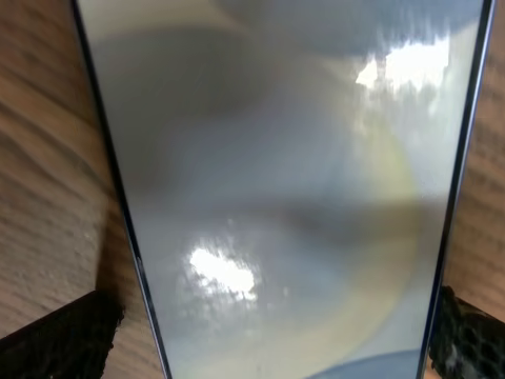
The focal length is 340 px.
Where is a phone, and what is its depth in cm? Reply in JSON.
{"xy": [286, 105], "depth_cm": 7.4}
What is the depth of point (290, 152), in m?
0.078
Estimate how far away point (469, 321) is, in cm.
7.9
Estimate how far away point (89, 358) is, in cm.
8.5
